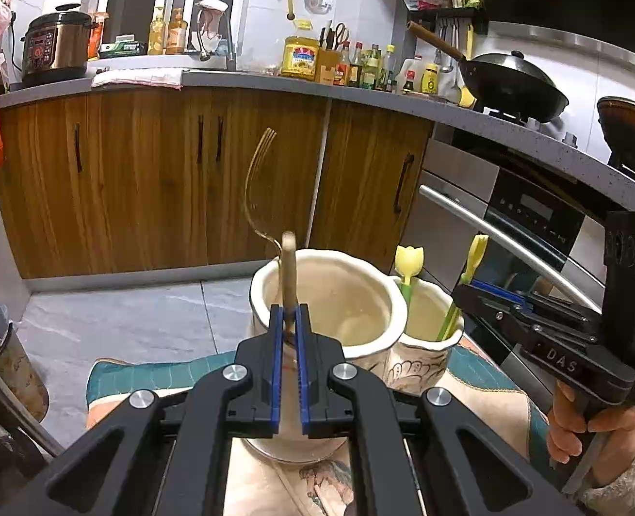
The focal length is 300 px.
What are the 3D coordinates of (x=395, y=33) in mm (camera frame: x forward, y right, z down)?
(1147, 423, -1101)

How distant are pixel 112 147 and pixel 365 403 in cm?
96.2

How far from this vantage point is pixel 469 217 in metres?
0.498

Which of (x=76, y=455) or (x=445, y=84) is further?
(x=445, y=84)

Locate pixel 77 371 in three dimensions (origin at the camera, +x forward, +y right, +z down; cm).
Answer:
(64.4, -71.4, 36.3)

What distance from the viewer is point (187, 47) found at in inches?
41.69

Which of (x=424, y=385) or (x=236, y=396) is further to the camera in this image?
(x=424, y=385)

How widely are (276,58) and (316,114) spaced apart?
548 millimetres

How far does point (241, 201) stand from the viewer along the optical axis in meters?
1.011

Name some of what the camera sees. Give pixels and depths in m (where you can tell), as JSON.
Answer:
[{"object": "chopstick", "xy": [289, 264], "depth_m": 0.118}, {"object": "fork", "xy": [250, 203]}, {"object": "tulip pick", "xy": [408, 264], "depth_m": 0.235}, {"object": "two-pot holder", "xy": [358, 342]}, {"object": "mat", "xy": [154, 376], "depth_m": 0.238}]

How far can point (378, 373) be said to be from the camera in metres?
0.153

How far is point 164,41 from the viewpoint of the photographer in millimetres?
980

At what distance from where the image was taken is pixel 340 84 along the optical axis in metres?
1.157

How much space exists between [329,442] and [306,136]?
970mm

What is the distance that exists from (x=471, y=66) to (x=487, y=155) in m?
0.309

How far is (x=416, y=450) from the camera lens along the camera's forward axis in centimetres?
6.5

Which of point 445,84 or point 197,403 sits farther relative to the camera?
point 445,84

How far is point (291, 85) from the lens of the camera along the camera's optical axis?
0.837 metres
